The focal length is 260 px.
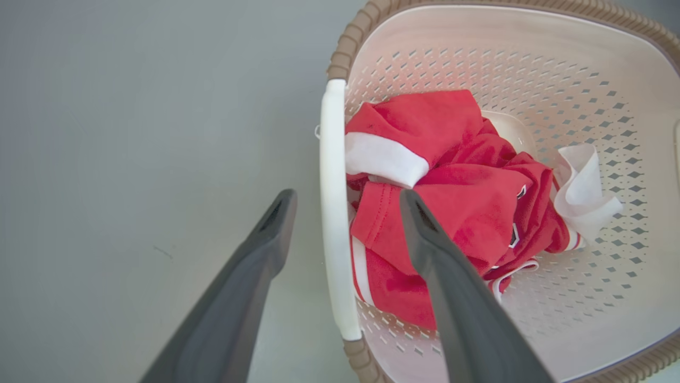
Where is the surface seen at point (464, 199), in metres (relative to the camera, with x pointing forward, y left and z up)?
(0.140, -0.068, -0.009)

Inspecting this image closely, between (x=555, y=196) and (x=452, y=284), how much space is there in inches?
8.70

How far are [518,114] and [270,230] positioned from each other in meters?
0.293

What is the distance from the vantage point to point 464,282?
2.53 inches

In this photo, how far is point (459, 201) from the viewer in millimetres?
139

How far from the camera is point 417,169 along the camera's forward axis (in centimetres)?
13.7

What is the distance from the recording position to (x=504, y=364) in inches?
1.95

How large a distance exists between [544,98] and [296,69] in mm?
241

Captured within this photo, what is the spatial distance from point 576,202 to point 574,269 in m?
0.067

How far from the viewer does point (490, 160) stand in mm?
224

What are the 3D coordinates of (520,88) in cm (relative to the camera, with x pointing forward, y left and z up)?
(23.0, -16.6, 8.6)

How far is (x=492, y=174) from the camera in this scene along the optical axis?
157 mm

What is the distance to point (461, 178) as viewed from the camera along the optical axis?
0.157 meters

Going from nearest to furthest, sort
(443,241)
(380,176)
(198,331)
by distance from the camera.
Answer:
(198,331) < (443,241) < (380,176)

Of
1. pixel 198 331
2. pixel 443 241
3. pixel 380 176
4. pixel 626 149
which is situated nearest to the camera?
pixel 198 331

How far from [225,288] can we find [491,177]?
0.153 meters

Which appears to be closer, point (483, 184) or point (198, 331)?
point (198, 331)

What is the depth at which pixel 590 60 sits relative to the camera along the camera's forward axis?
0.188 m

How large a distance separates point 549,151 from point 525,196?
0.097 metres

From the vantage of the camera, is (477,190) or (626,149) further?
(626,149)

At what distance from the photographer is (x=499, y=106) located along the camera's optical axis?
10.20 inches

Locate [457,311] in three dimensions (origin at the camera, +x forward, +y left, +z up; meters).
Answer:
(0.060, -0.028, -0.031)

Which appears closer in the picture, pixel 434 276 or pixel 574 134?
pixel 434 276
